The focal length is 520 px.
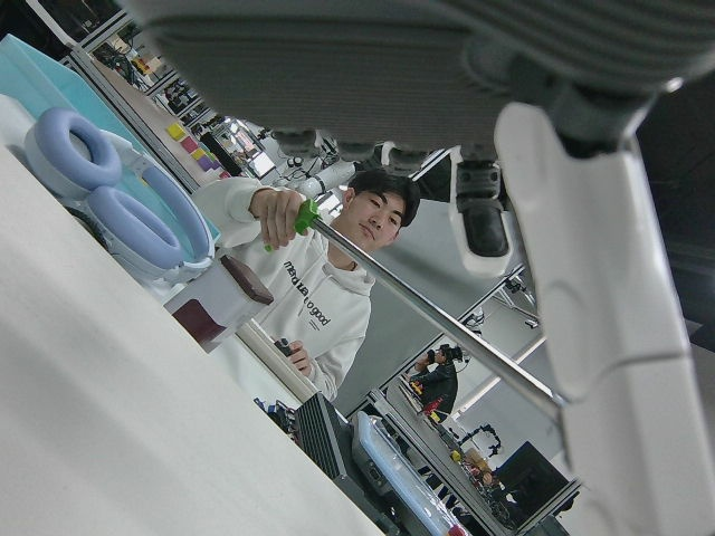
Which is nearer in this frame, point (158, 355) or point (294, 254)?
point (158, 355)

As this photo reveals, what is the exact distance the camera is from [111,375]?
0.928ft

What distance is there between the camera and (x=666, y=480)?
0.071m

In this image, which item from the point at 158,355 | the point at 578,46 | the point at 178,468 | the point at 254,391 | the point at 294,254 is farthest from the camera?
the point at 294,254

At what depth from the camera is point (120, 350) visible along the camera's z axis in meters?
0.312

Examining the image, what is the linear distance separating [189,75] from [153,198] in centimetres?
54.1

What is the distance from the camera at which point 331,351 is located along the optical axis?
1.408 metres

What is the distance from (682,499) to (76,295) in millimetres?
327

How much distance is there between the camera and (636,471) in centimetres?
7.3

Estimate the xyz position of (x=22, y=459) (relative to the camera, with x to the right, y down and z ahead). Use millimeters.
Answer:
(-124, 71, 189)

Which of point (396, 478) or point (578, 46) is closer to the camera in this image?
point (578, 46)

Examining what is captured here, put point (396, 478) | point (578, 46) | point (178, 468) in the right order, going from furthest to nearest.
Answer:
point (396, 478) → point (178, 468) → point (578, 46)

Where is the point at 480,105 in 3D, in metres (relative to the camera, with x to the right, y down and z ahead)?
(0.021, -0.027, 0.088)

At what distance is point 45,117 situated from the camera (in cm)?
44.3

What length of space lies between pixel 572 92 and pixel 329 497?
436 millimetres

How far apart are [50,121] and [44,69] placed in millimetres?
237

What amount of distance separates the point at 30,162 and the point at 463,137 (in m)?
0.454

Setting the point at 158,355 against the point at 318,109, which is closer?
the point at 318,109

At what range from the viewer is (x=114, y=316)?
0.339 metres

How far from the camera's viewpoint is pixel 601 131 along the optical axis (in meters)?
0.073

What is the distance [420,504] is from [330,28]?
69.0cm

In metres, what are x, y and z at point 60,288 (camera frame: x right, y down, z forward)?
(-0.177, 0.014, 0.305)

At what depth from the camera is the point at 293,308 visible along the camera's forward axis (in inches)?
52.64
